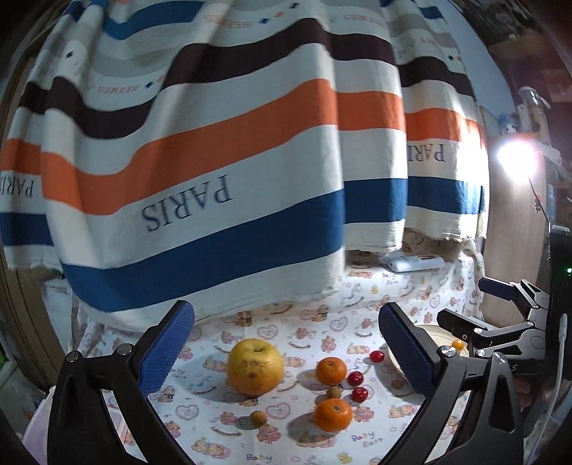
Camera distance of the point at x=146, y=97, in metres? Around 0.258 m.
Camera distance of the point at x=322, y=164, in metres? Around 0.226 m.
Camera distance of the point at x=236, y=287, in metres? Around 0.272 m.
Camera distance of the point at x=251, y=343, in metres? Around 0.300 m.
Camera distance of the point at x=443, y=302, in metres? Around 0.423 m.
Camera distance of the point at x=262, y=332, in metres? Around 0.354 m.
